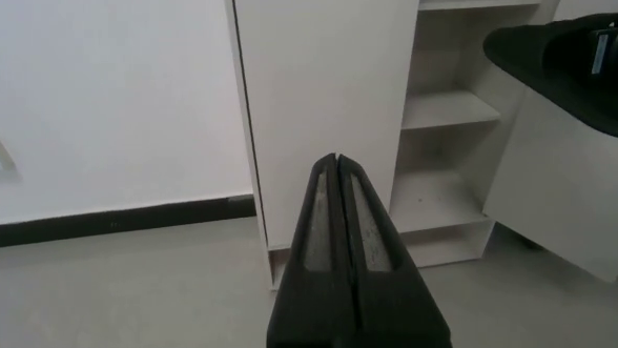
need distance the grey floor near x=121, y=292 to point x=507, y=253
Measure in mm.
They're about 760 mm apart.
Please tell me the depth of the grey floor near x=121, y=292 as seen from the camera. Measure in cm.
62.2 cm or so.
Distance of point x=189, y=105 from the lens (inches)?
Maybe 24.4 in.
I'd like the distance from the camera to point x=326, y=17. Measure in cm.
37.9 cm, roughly.
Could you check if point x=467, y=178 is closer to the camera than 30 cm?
No
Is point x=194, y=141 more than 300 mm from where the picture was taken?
Yes
